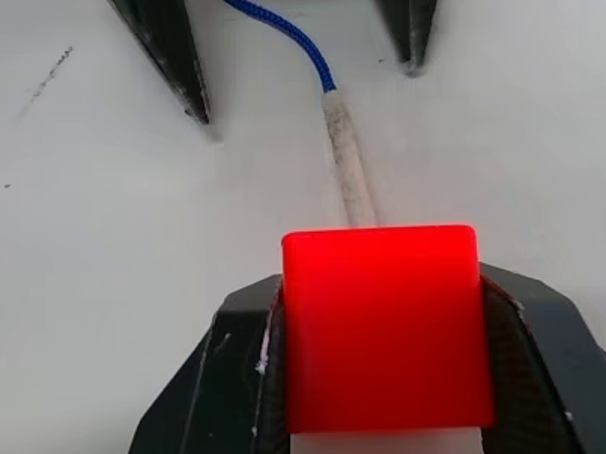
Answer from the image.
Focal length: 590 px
* **the red block at column 388, row 325 camera range:** 3.2 in
* **the surface at column 211, row 348 camera range:** 2.8 in
* **the surface at column 596, row 281 camera range:** 4.3 in
* **the surface at column 361, row 256 camera range:** 3.4 in
* **the surface at column 187, row 21 camera range:** 4.6 in
* **the surface at column 430, row 108 camera range:** 4.8 in
* **distance from camera to the surface at column 351, row 33:** 5.1 in
* **lens-to-surface at column 281, row 202 distance:** 4.6 in
